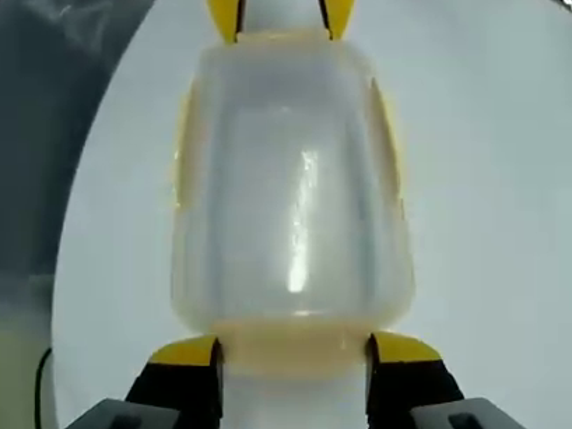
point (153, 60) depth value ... 26.5 cm.
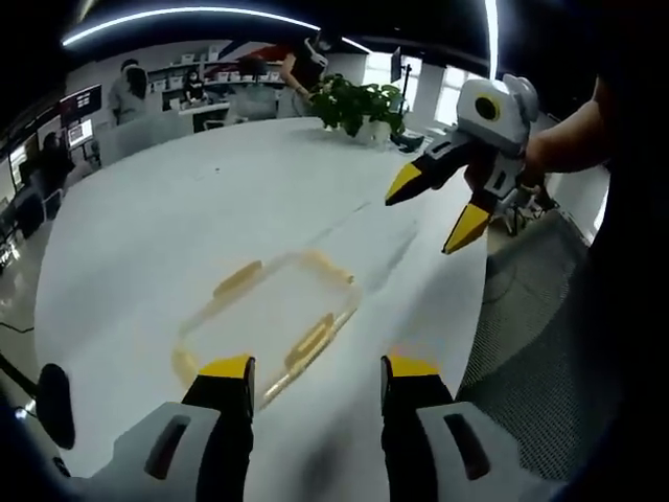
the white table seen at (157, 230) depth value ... 27.5 cm.
